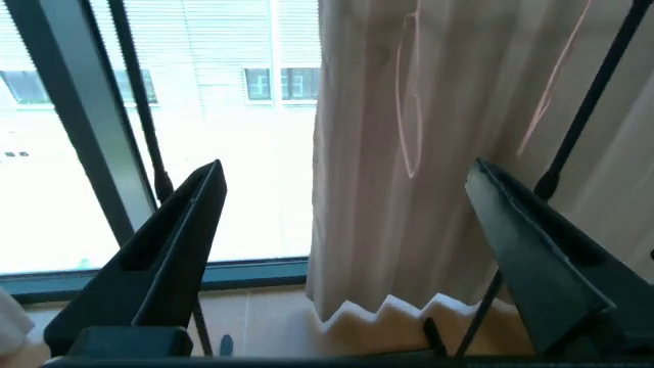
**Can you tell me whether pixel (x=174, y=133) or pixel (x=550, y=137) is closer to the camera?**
Pixel (x=550, y=137)

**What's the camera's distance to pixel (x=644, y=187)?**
1.007 metres

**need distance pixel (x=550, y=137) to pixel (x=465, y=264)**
0.555 metres

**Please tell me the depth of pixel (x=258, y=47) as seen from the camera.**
0.888 metres

